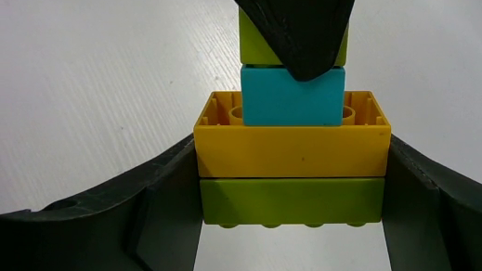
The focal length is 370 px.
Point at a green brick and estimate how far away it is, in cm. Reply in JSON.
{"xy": [274, 201], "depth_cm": 12.7}
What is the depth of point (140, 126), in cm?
29.6
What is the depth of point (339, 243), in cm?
30.0
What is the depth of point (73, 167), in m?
0.27
